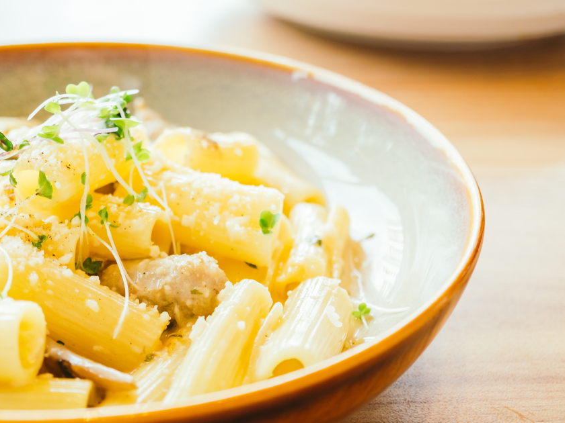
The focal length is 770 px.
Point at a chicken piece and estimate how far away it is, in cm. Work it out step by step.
Location: (173, 283)
Edge pixels: (100, 277), (221, 289)
Size in pixels = √((221 - 100)² + (289 - 277)²) = 122 px
True size ≈ 3.0 cm
Distance from the camera = focal length · true size / size in pixels = 770 · 3.0 / 122 = 18.9 cm
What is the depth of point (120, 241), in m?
0.20
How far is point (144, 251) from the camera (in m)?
0.20
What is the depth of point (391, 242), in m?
0.22
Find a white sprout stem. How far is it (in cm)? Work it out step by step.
Location: (121, 274)
Edge pixels: (105, 221), (118, 334)
Size in pixels = √((118 - 105)² + (334 - 221)²) = 114 px
True size ≈ 2.8 cm
Distance from the camera = focal length · true size / size in pixels = 770 · 2.8 / 114 = 18.9 cm
